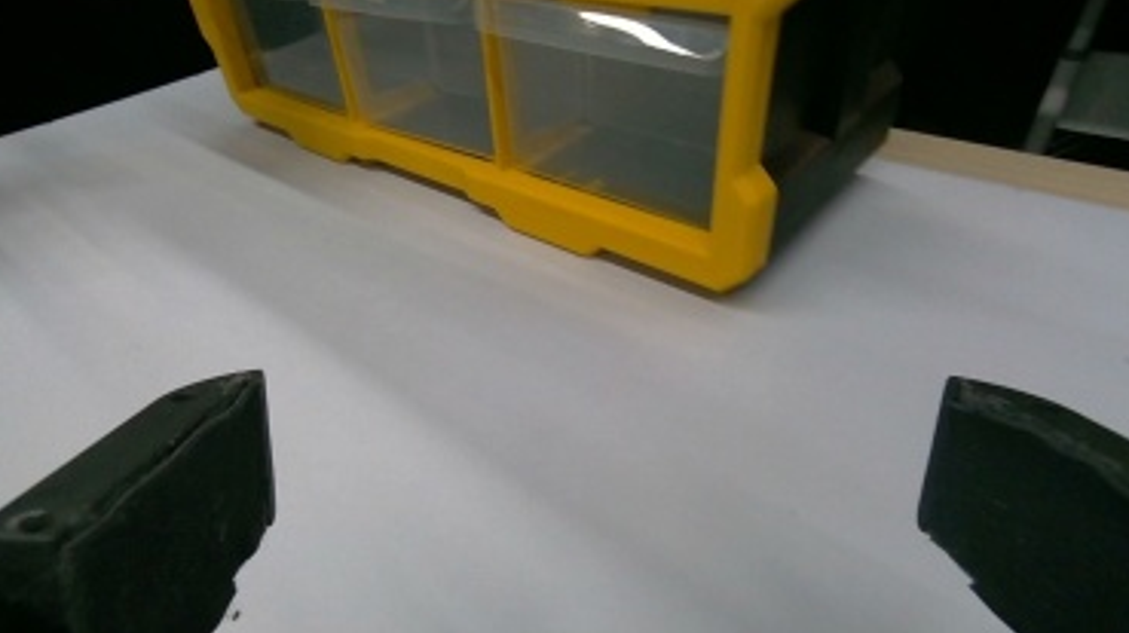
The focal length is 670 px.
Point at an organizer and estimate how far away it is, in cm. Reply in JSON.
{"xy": [653, 111], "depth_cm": 25.7}
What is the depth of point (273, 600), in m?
0.186
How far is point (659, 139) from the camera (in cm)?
26.2
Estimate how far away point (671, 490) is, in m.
0.201
